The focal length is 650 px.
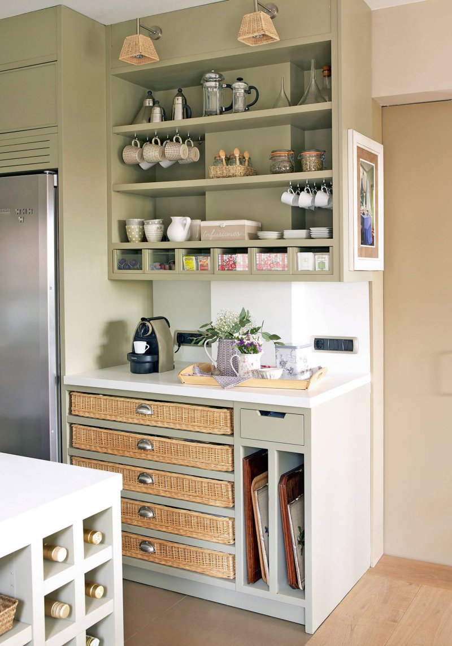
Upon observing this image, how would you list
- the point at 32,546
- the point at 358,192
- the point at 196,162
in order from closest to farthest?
the point at 32,546 → the point at 358,192 → the point at 196,162

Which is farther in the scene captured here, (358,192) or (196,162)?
(196,162)

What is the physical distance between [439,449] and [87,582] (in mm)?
1905

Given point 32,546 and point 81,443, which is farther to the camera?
point 81,443

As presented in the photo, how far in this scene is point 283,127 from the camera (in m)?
3.02

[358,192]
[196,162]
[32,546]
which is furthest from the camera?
[196,162]

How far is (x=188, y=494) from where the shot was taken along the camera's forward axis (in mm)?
2752

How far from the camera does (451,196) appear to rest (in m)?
3.05

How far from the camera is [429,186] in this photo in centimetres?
310

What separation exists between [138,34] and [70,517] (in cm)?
216

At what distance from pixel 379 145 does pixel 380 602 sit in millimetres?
2052

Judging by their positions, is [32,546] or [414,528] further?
[414,528]

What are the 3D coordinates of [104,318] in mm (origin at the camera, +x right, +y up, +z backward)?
(-622, 25, -3307)

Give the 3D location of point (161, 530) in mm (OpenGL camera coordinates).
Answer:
(-284, -908, -2840)

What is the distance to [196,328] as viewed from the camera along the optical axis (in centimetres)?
351

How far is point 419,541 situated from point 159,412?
1465 millimetres

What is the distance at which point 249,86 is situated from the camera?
3.06 meters

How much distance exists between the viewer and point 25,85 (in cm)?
309

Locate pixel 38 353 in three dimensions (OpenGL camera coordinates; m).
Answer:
(-0.88, -0.14, -3.04)

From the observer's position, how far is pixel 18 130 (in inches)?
123

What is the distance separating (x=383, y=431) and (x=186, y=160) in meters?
1.67

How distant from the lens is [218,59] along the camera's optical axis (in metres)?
2.98

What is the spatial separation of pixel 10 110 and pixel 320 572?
8.32 ft
